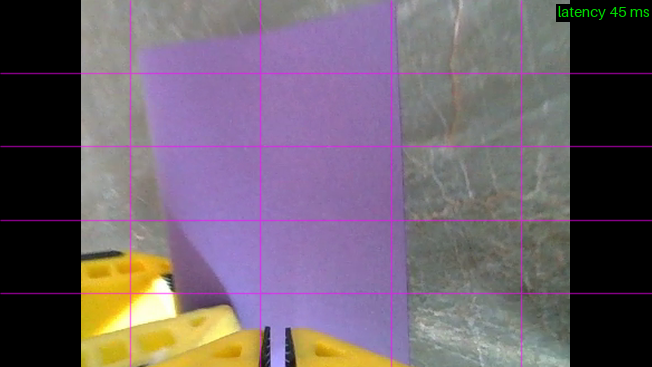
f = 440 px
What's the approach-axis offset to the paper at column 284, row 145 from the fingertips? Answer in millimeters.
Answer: 55
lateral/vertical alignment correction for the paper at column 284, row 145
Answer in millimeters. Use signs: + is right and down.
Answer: 2, -26
